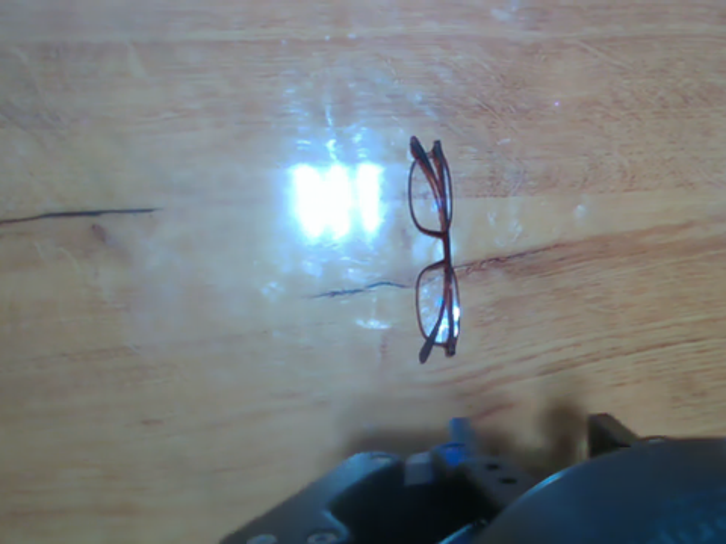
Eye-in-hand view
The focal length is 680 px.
The z-distance from the camera to the surface at (59, 310) is 43 centimeters.
The z-distance from the camera to the surface at (221, 50) is 43 centimeters.
The z-distance from the camera to the surface at (457, 384) is 43 centimeters.
The z-distance from the camera to the surface at (679, 185) is 43 centimeters.
The z-distance from the camera to the surface at (105, 139) is 43 centimeters.
The z-distance from the camera to the surface at (439, 325) is 43 centimeters.
The straight-line distance between the surface at (439, 325) and the surface at (679, 185) is 18 centimeters.
The surface at (91, 496) lies at roughly 42 centimeters from the camera.
